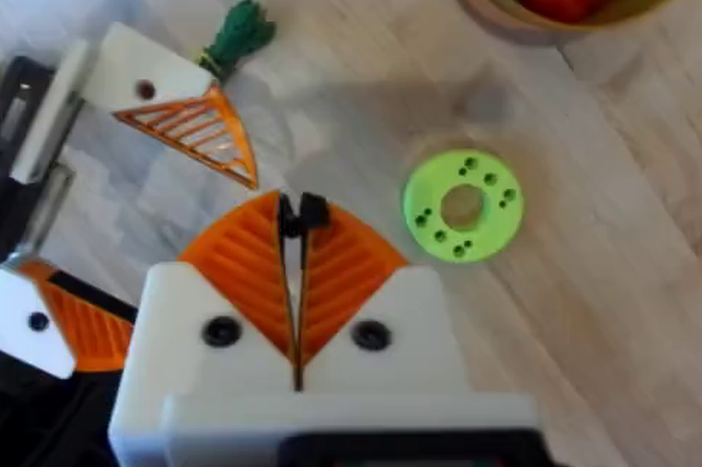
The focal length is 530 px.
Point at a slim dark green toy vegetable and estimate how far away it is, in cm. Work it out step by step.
Position in the image: (238, 32)
Opposite edges: (221, 26), (249, 54)
Size in pixels = √((249 - 221)² + (54 - 26)²) = 40 px
Physical size ≈ 2.9 cm
Depth = focal length × physical size / size in pixels = 530 × 2.9 / 40 = 38.4 cm
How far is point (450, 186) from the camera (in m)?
0.41
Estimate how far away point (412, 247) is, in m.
0.43
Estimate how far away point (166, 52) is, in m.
0.24
